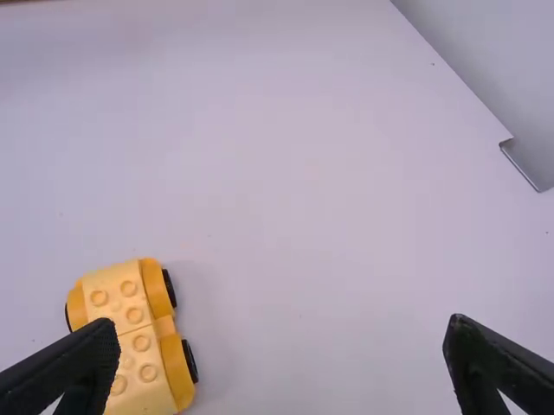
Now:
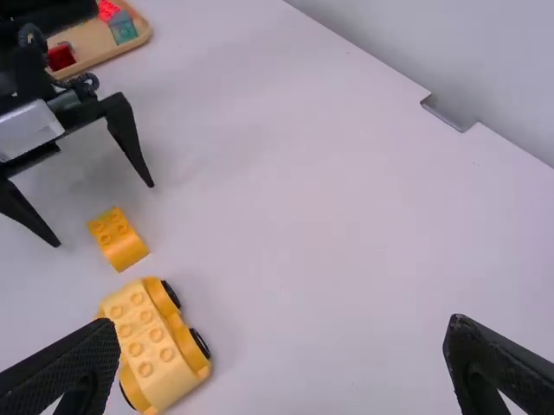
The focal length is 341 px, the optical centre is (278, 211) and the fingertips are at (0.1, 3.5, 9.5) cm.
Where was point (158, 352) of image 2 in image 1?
[138, 367]
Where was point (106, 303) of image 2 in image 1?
[89, 282]
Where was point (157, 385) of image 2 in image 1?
[128, 409]
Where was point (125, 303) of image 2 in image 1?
[112, 288]
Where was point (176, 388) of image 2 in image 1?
out of view
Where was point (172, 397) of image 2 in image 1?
out of view
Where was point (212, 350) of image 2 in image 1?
[201, 372]
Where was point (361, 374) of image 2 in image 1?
out of view
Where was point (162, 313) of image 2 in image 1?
[153, 312]
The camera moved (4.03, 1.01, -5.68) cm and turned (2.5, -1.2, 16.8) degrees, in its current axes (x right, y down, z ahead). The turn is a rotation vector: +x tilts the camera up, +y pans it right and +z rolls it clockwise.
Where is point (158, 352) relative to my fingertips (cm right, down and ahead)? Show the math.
In image 1: (138, 367)
Lens distortion: small
Without the rotation = (138, 367) rotated by (-2.5, 1.2, -16.8) degrees = (197, 418)
Disparity in y = 418 - 352 = 66 px
Pixels from centre = 418 - 211 = 207 px
Depth = (focal length * move down - pixels from centre * move ahead) / disparity = (341 * 1.01 - 207 * (-5.68)) / 66 = (344.41 - (-1175.76)) / 66 = 1520.17 / 66 = 23.0 cm
Right of the camera = (x - centre x) * depth / focal length = (158 - 278) * 23.0 / 341 = -8.1 cm
Down from the camera = (y - centre y) * depth / focal length = (352 - 211) * 23.0 / 341 = 9.5 cm
From the fingertips = (right, down, depth) - fingertips = (-8.1, 9.5, 23.0) - (0.1, 3.5, 9.5) = (-8.2, 6.0, 13.5) cm
Is that point where the fingertips would close? no
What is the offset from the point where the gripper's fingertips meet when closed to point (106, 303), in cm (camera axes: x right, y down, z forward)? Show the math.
In image 1: (89, 282)
Lens distortion: small
Without the rotation = (89, 282) rotated by (-2.5, 1.2, -16.8) degrees = (126, 348)
Disparity in y = 348 - 303 = 45 px
Pixels from centre = 348 - 211 = 137 px
Depth = (focal length * move down - pixels from centre * move ahead) / disparity = (341 * 1.01 - 137 * (-5.68)) / 45 = (344.41 - (-778.16)) / 45 = 1122.57 / 45 = 24.9 cm
Right of the camera = (x - centre x) * depth / focal length = (106 - 278) * 24.9 / 341 = -12.6 cm
Down from the camera = (y - centre y) * depth / focal length = (303 - 211) * 24.9 / 341 = 6.7 cm
From the fingertips = (right, down, depth) - fingertips = (-12.6, 6.7, 24.9) - (0.1, 3.5, 9.5) = (-12.7, 3.2, 15.4) cm
Is that point where the fingertips would close? no
